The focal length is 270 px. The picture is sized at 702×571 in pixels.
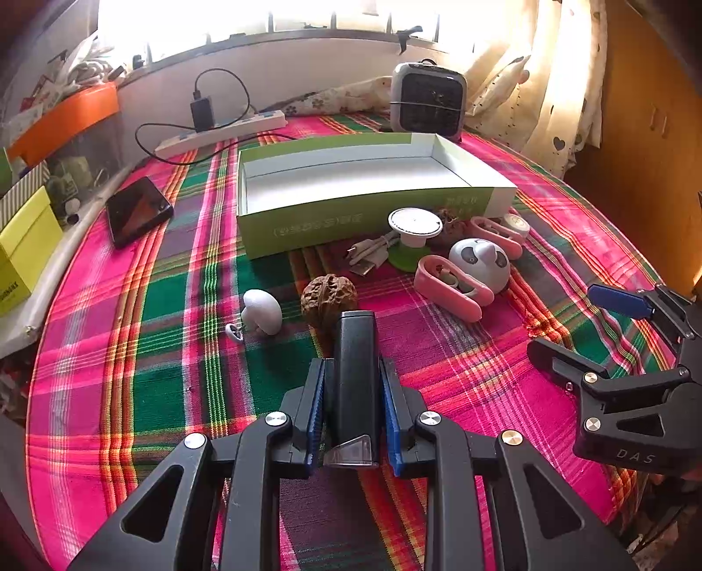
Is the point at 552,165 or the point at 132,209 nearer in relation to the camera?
the point at 132,209

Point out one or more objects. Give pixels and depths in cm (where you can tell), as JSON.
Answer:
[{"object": "walnut", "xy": [329, 299], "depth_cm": 14.2}, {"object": "phone", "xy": [136, 211], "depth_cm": 23.2}, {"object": "small heater", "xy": [428, 101], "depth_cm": 33.6}, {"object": "white mushroom-shaped charm", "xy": [262, 311], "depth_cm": 13.6}, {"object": "bundled cable", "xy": [373, 255]}, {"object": "open green-and-white box", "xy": [307, 220], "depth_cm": 17.8}]

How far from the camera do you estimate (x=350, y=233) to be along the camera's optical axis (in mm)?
201

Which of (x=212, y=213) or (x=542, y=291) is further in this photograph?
(x=212, y=213)

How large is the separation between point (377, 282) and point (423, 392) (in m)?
0.08

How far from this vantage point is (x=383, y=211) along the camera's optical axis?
196 millimetres

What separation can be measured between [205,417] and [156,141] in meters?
0.67

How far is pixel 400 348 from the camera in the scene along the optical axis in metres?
0.15

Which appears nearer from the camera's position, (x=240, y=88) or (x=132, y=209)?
(x=132, y=209)

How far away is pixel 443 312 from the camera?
0.17 meters

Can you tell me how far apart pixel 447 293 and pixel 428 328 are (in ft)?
0.08

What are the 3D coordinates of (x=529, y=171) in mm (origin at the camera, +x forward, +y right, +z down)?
(369, 320, -226)

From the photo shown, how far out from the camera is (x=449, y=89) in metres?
0.32

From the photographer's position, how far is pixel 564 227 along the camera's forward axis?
25.2 cm

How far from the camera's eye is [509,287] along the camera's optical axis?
181 millimetres

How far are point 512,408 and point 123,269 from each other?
1.059 ft

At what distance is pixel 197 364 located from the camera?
13.7 cm

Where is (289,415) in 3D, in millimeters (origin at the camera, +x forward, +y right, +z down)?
(80, -20, 38)
